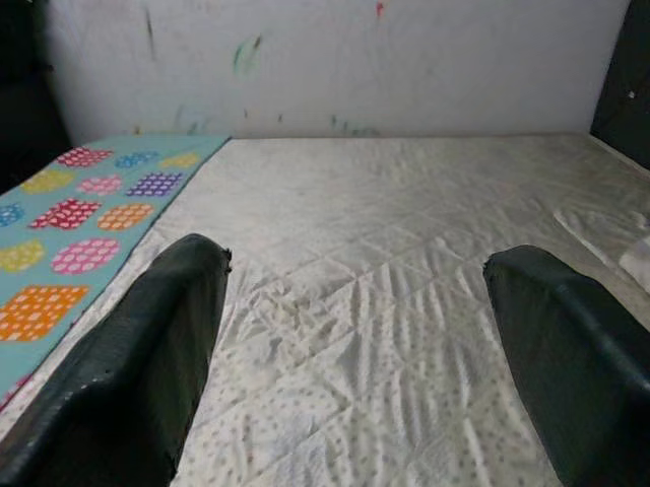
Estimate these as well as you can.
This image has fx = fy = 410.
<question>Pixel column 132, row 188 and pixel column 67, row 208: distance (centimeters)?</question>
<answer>16.3 centimeters.</answer>
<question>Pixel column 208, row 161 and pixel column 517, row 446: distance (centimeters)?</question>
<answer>110.5 centimeters.</answer>
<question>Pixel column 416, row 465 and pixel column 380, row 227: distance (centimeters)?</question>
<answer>52.5 centimeters.</answer>
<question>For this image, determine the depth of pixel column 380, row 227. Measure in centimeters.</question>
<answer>91.0 centimeters.</answer>
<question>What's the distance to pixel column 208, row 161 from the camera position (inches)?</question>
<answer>50.6 inches.</answer>
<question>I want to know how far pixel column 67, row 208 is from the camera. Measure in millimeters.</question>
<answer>1045 millimeters.</answer>
